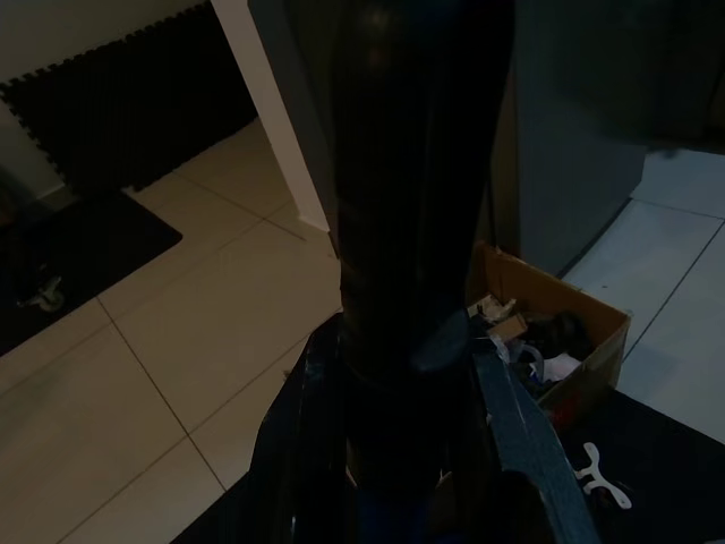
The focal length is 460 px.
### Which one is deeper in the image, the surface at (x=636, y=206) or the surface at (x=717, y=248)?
The surface at (x=636, y=206)

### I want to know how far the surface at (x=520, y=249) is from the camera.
Approx. 0.814 meters

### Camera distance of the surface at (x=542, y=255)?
Approx. 0.870 meters

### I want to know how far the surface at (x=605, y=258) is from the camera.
Approx. 0.991 meters

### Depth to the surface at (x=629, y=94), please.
Approx. 0.888 meters

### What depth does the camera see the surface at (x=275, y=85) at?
Approx. 0.956 meters

